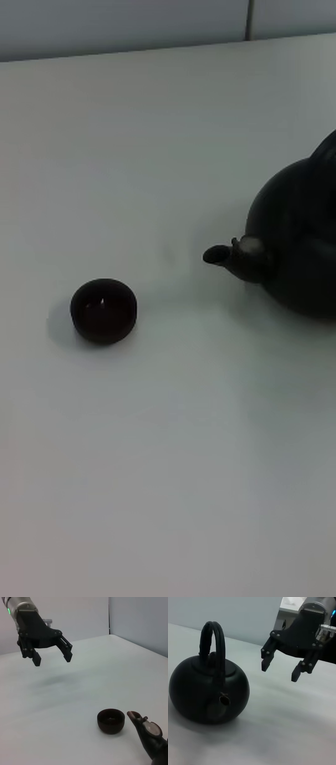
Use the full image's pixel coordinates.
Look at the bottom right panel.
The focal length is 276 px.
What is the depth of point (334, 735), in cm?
49.0
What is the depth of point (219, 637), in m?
0.398
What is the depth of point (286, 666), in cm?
73.1
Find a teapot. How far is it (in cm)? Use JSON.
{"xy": [209, 689], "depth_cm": 40.5}
